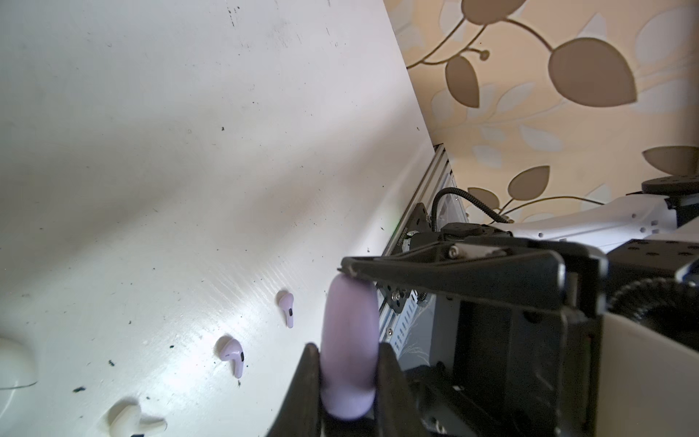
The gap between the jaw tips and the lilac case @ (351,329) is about 2 cm.
